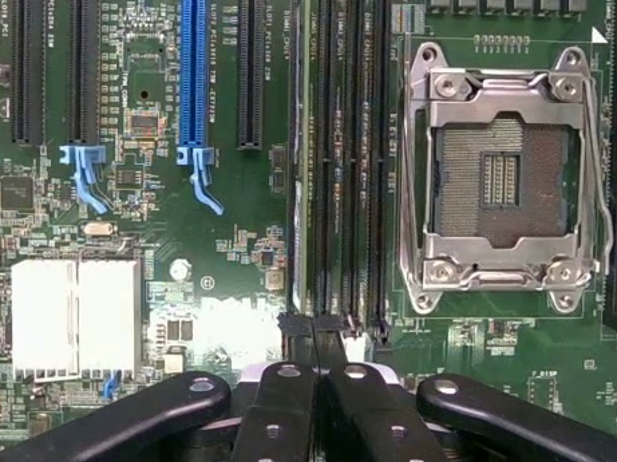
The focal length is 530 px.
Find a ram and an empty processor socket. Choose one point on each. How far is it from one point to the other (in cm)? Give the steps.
Ram: pixel (303, 107), depth ~ 19.1 cm
Empty processor socket: pixel (503, 176), depth ~ 20.1 cm
Offset in the image plane ~ 8.1 cm
Depth offset = 20.1 - 19.1 = 1.0 cm
Total distance = sqrt(offset in the image plane**2 + depth offset**2) = sqrt(8.1**2 + 1.0**2) = 8.2 cm
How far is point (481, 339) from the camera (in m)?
0.205
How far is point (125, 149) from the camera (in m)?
0.199
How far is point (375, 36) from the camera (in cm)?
19.9
